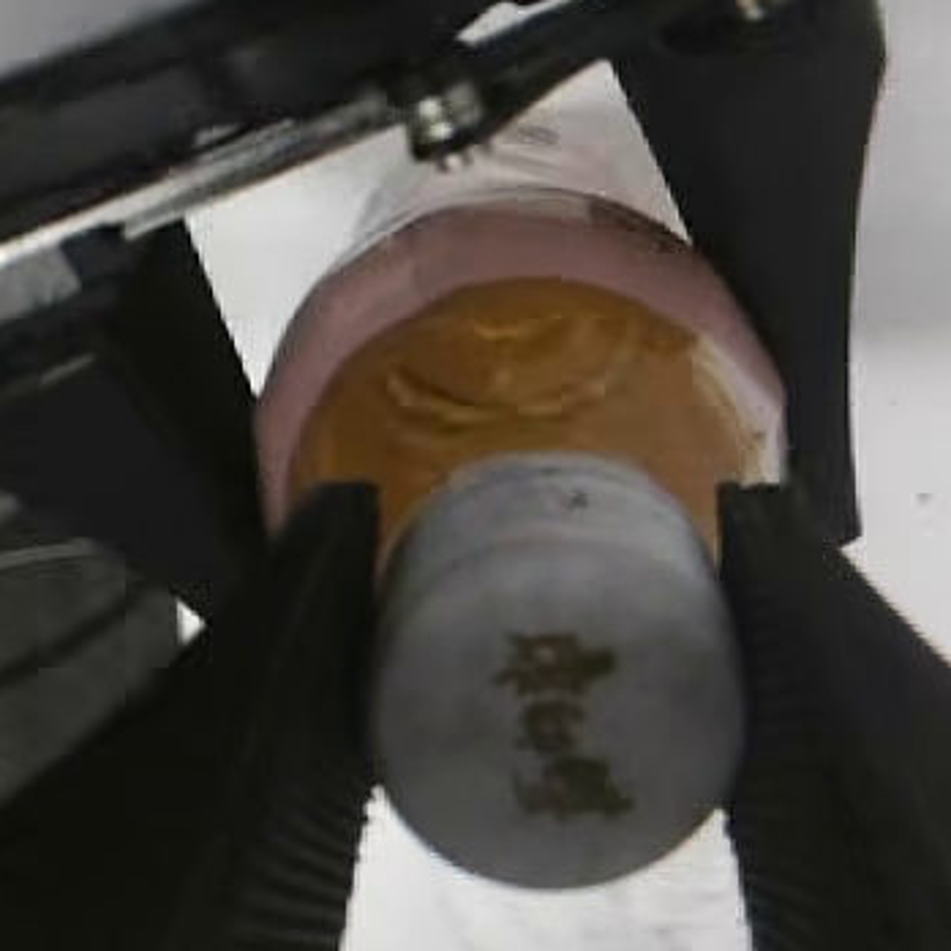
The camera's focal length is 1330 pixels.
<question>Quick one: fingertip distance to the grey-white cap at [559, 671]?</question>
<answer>Around 0.022 metres.</answer>
